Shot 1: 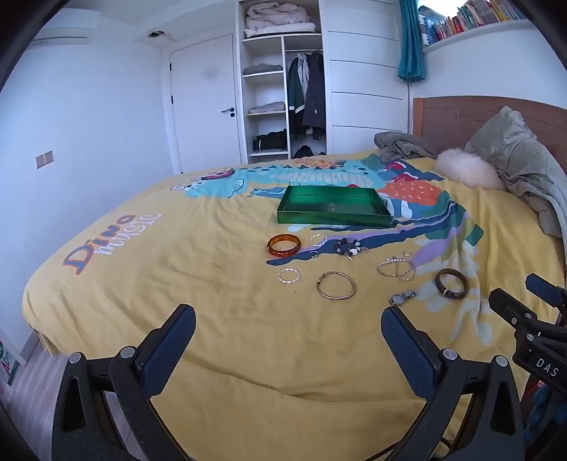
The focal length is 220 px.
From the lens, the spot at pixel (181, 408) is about 190 millimetres away.
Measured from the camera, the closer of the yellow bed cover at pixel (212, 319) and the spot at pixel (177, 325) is the spot at pixel (177, 325).
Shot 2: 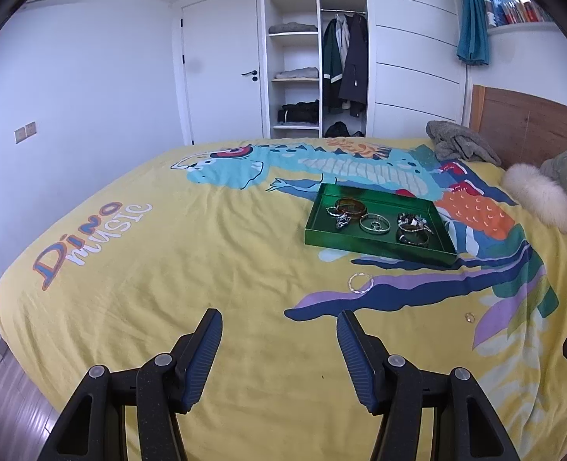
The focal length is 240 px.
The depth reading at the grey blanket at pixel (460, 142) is 712 millimetres.
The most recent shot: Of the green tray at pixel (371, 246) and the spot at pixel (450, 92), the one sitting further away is the spot at pixel (450, 92).
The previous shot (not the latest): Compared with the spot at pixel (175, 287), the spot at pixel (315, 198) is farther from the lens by 335 millimetres.
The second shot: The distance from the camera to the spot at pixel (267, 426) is 191 millimetres.
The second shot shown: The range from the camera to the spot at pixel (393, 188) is 626 millimetres.
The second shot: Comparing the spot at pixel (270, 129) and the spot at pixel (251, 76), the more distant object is the spot at pixel (251, 76).
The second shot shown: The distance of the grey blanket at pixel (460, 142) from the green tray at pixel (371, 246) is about 740 millimetres.
